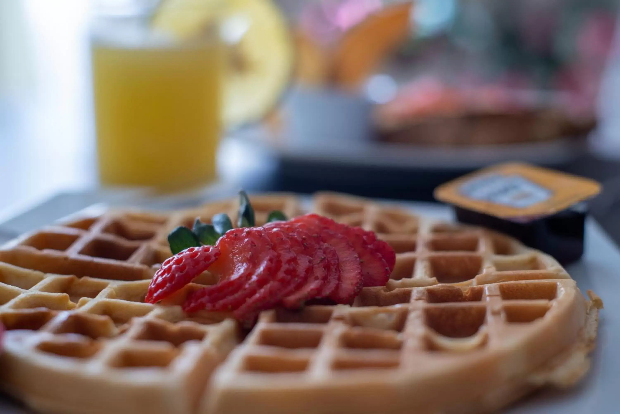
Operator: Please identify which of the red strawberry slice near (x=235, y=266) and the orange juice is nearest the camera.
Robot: The red strawberry slice.
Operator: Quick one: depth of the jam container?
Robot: 33.1 centimetres.
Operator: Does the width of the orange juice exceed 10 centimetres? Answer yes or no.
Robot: No.
